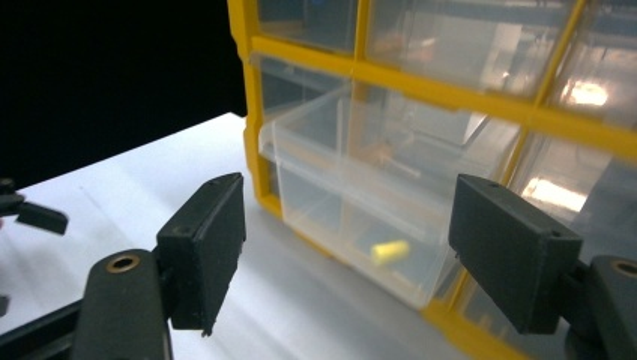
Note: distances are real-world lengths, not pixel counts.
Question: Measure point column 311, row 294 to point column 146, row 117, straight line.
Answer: around 829 mm

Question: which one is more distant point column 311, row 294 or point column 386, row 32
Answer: point column 311, row 294

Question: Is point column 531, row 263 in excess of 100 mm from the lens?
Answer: no

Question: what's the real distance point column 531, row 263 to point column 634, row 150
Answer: around 135 mm

